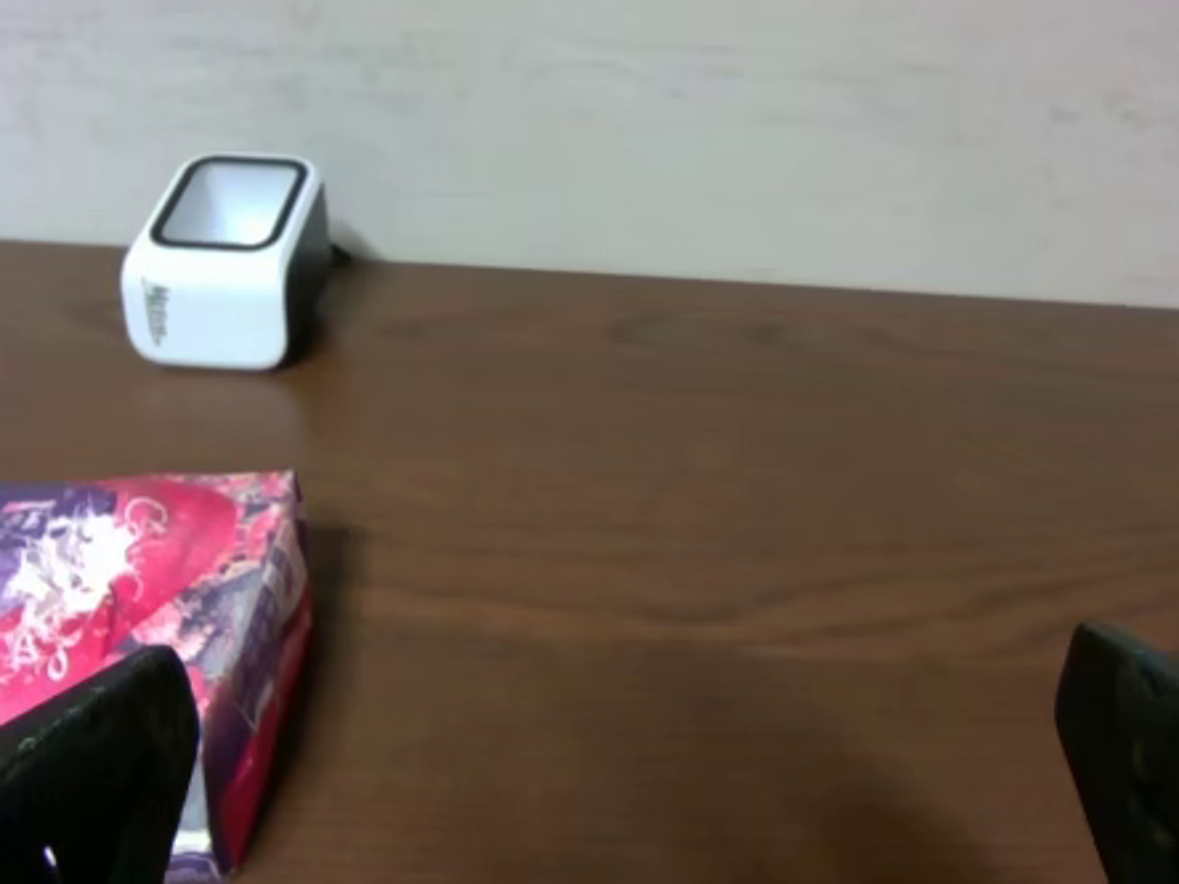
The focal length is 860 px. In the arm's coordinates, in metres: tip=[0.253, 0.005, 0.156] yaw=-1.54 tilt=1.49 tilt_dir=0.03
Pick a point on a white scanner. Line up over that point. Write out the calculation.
White scanner: at (224, 264)
Going straight down, the gripper lands: below the picture
Gap right in the picture ≈ -0.198 m
Gap up in the picture ≈ 0.357 m
Picture right, in the arm's axes = (cos(yaw), sin(yaw)) = (cos(-1.54), sin(-1.54)) = (0.031, -1.000)
Picture up, in the arm's axes = (-sin(yaw), cos(yaw)) = (1.000, 0.031)
Move = gap right × picture right + gap up × picture up = -0.198 × (0.031, -1.000) + 0.357 × (1.000, 0.031) = (0.351, 0.209) m
New position = tip + move = (0.253, 0.005) + (0.351, 0.209) = (0.604, 0.214) m
Length of the move = √(0.351² + 0.209²) = 0.409 m
Already lined up (within 0.02 m)? 0.409 ≥ 0.02, so no
